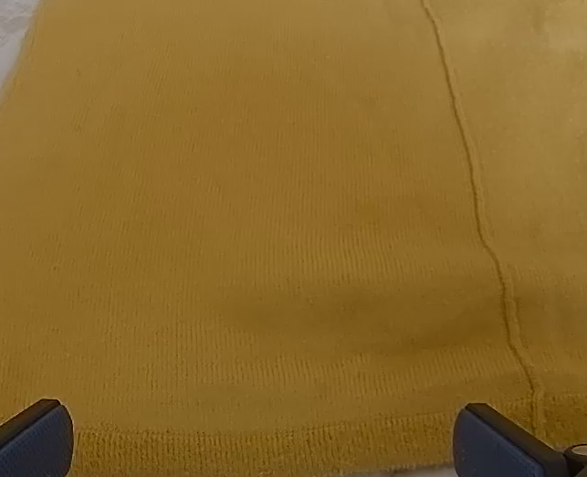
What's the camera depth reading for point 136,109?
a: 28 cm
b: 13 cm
a
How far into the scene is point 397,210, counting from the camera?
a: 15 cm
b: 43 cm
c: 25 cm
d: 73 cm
c
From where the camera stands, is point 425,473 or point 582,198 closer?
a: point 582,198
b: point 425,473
b
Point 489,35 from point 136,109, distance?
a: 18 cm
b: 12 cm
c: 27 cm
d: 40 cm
a
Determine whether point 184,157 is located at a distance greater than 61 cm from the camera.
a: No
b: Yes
a
